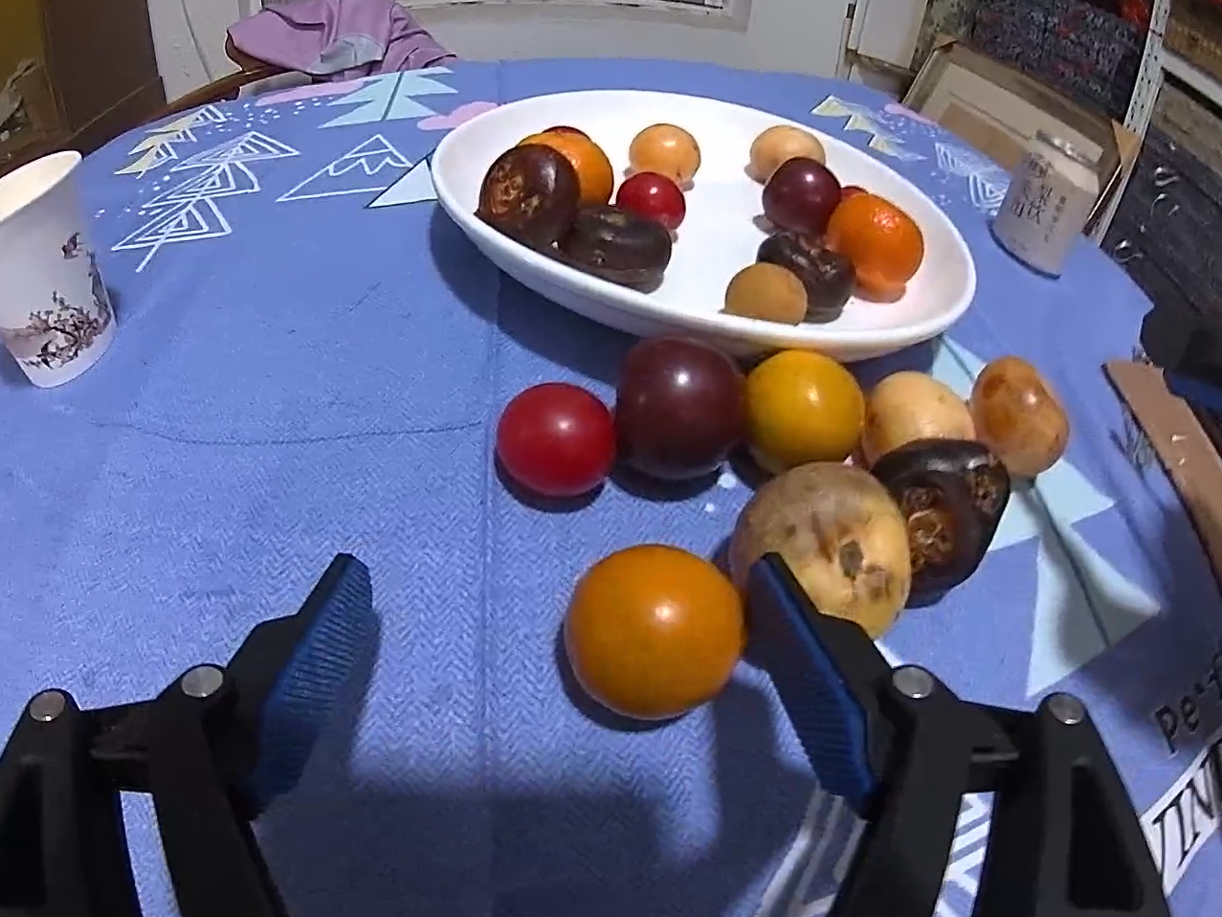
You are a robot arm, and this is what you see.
1. Is the breadth of the red tomato @ <555, 436> smaller than 2 centimetres? Answer yes or no.
No
2. I need to know which of the purple cloth @ <359, 34> and the round orange fruit @ <869, 229> is farther from the camera.
The purple cloth
